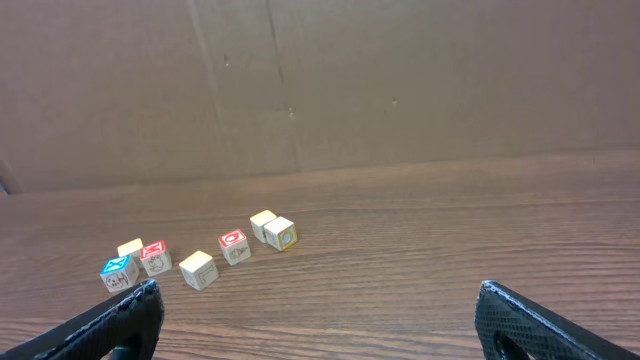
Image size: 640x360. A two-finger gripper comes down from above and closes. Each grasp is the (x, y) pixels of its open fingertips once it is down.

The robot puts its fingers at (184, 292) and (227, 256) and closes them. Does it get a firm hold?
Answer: No

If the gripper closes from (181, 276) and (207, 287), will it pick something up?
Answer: Yes

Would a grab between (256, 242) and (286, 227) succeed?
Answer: Yes

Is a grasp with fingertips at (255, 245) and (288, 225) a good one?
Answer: Yes

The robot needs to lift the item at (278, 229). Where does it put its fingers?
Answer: [[249, 230], [286, 250]]

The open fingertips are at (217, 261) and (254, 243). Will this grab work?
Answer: Yes

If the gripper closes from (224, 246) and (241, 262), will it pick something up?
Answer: Yes

